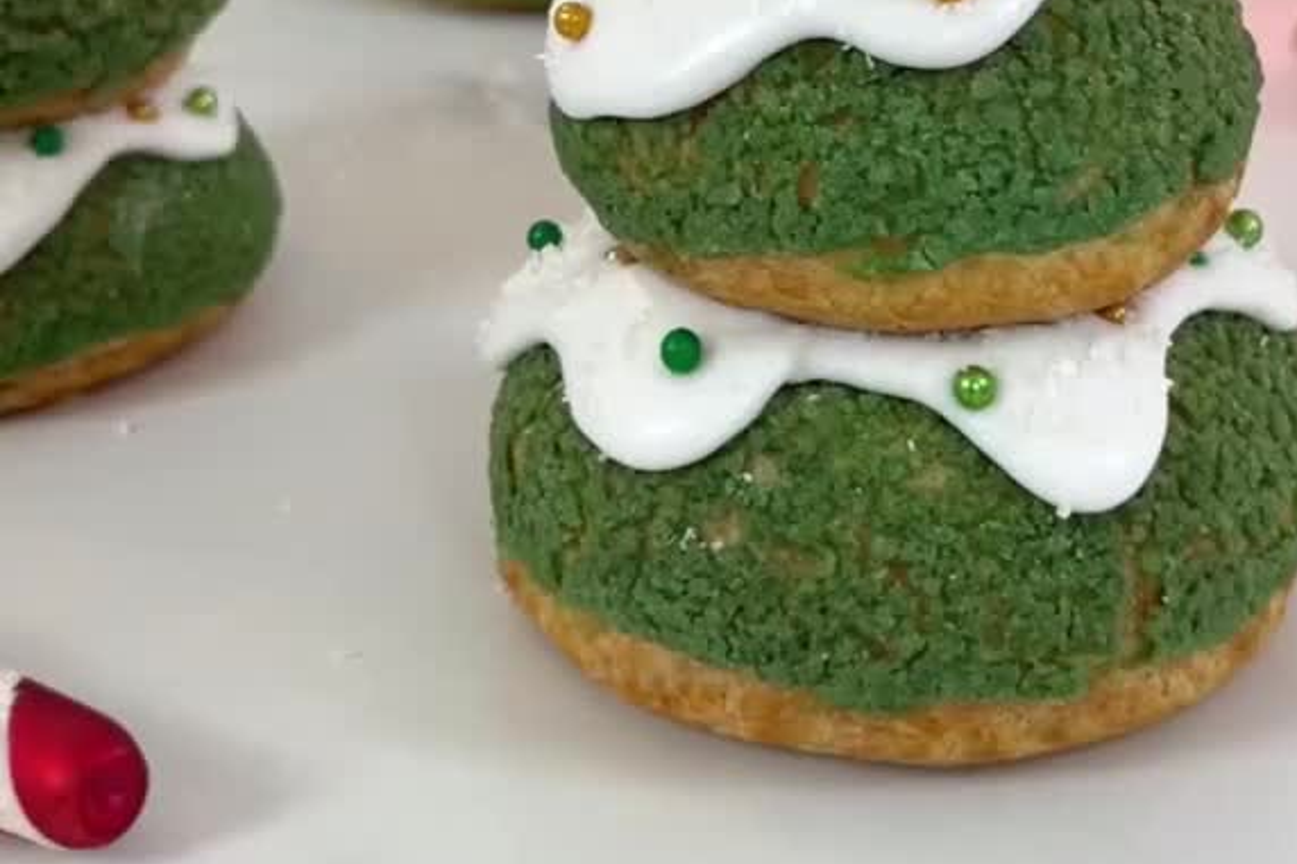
Seen from the camera, of the green donut located at (921, 534) and the point at (55, 23) the further one is the point at (55, 23).
The snow-like white frosting drip located at (1030, 409) appears at a camera distance of 373 mm.
The straight-line distance between the point at (55, 23) and the snow-like white frosting drip located at (1030, 409) is 114 mm.
The estimated depth of the point at (1062, 323) from the camera is 380 mm.
